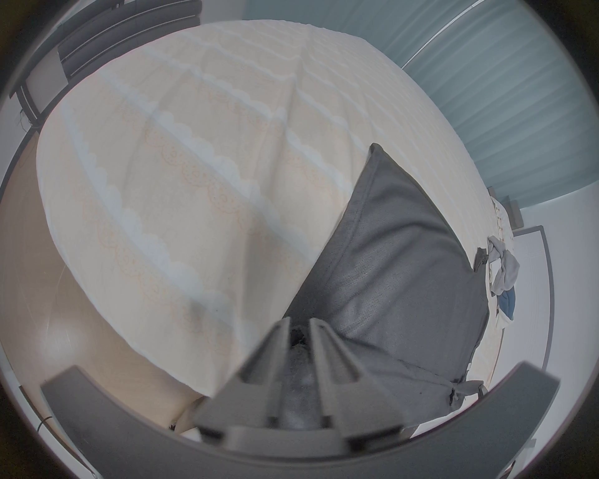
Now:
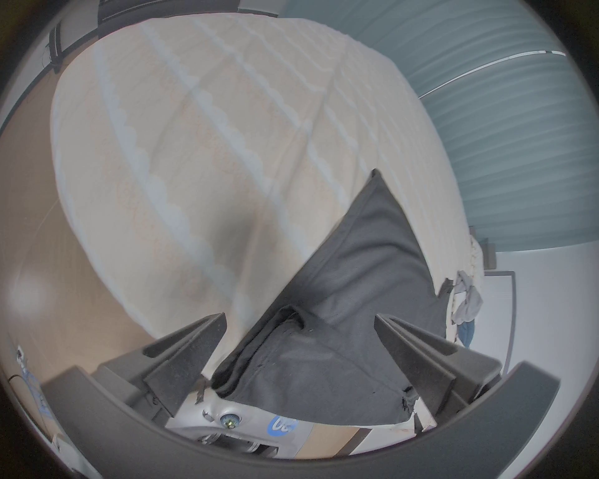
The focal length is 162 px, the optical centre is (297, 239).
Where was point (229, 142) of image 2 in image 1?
[197, 154]
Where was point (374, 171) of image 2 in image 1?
[373, 146]
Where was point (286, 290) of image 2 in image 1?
[294, 304]
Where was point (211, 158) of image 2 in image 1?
[180, 176]
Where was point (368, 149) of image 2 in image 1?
[359, 125]
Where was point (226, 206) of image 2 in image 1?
[205, 223]
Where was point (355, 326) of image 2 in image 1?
[388, 329]
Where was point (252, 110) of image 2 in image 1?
[217, 116]
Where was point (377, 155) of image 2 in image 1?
[372, 129]
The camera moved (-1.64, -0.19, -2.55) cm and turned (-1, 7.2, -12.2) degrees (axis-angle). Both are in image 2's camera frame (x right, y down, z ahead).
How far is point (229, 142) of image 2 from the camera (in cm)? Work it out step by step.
In image 1: (197, 154)
Lens distortion: too large to triangulate
Depth by eye ≈ 12.0 cm
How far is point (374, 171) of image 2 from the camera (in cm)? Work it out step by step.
In image 1: (373, 146)
Lens distortion: too large to triangulate
Depth by eye ≈ 21.3 cm
